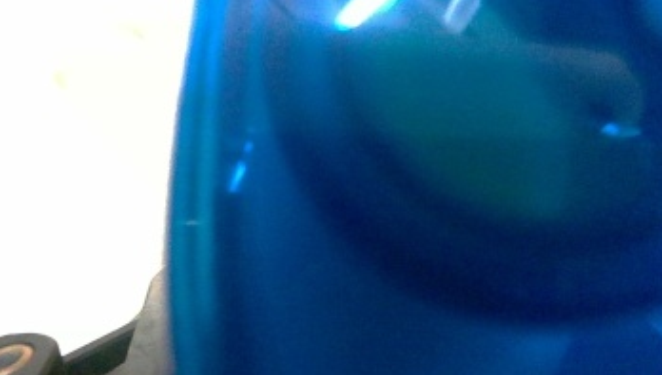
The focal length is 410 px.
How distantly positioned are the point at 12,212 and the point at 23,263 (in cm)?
2.5

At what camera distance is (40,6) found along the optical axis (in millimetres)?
220

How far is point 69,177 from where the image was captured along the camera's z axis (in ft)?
0.622

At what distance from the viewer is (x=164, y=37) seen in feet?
0.711

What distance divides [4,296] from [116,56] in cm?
12.5

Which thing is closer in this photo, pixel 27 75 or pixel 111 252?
pixel 111 252

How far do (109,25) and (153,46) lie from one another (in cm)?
2.8

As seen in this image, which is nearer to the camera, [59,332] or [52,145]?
[59,332]

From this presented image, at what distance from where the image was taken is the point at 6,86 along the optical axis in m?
0.204

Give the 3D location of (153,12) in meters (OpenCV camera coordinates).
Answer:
(-0.096, -0.094, 0.222)

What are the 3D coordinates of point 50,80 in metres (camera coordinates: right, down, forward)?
(-0.142, -0.054, 0.206)

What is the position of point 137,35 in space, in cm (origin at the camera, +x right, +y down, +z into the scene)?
(-10.2, -8.0, 21.7)

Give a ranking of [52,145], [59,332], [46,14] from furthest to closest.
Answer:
[46,14], [52,145], [59,332]

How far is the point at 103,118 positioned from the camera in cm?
20.0

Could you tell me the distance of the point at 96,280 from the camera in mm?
175

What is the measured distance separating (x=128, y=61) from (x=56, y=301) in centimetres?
12.1

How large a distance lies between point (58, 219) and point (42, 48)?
0.313ft

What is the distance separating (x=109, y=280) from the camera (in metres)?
0.175

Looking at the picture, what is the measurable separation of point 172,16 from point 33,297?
0.154m

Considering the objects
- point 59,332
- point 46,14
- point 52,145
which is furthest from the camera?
point 46,14

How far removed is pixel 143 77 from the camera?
20.9 centimetres

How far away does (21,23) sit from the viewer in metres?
0.216
